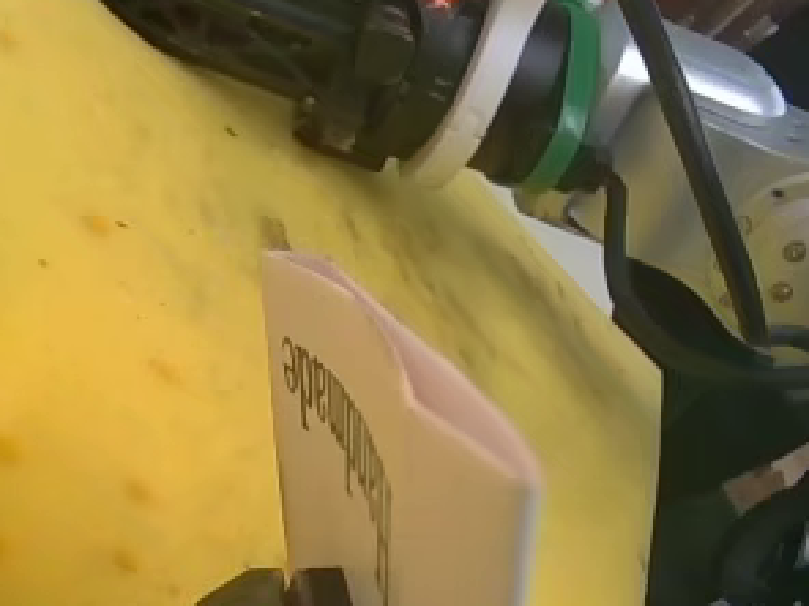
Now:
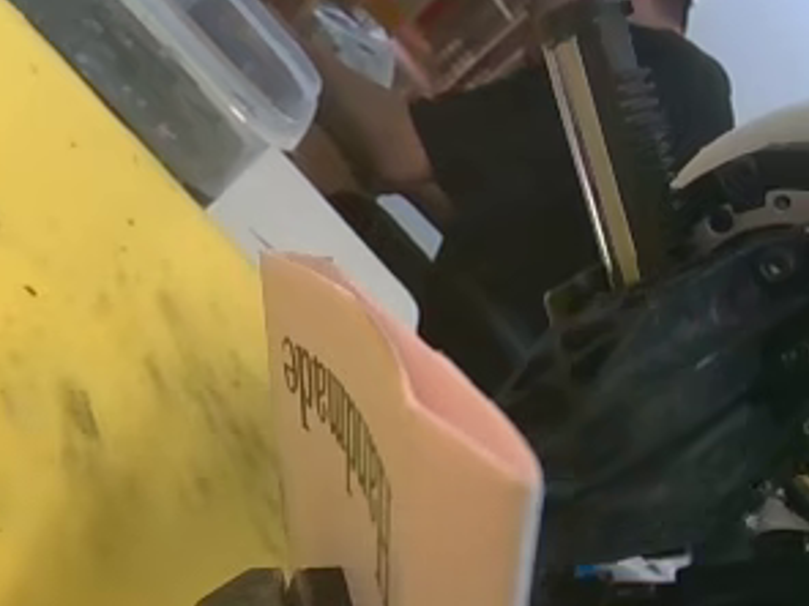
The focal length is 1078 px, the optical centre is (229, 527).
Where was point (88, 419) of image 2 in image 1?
[284, 245]
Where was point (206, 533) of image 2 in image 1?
hidden
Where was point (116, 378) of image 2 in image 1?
[312, 219]
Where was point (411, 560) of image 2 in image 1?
on the gripper
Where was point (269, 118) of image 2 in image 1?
hidden
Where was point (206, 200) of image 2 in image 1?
hidden
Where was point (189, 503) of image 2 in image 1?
hidden
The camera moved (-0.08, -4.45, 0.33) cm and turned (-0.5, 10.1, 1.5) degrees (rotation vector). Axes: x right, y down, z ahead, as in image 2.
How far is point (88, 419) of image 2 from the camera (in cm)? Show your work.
In image 1: (284, 245)
Lens distortion: small
With the camera's turn undone = (284, 245) rotated by (0.5, -10.1, -1.5) degrees = (85, 234)
Shift in y = 234 - 419 = -185 px
Pixels from centre = 234 - 527 = -293 px
Depth = (focal length * move down - pixels from centre * move ahead) / shift = (1078 * (-4.45) - (-293) * 0.33) / (-185) = (-4797.1 - (-96.69)) / (-185) = -4700.41 / (-185) = 25.4 cm
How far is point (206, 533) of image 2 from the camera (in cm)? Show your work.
In image 1: hidden, so can't triangulate
Depth by eye ≈ 26.4 cm
